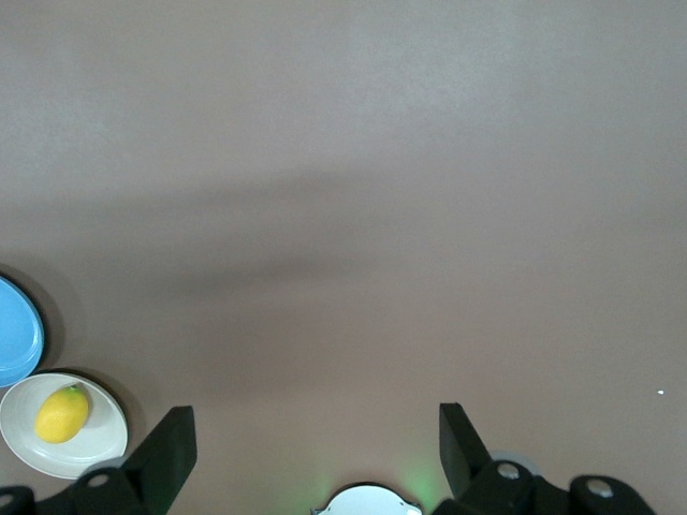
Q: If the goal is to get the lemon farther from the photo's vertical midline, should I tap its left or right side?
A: right
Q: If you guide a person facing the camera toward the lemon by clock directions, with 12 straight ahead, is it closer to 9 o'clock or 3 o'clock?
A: 3 o'clock
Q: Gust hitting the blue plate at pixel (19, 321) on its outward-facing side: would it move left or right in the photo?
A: right
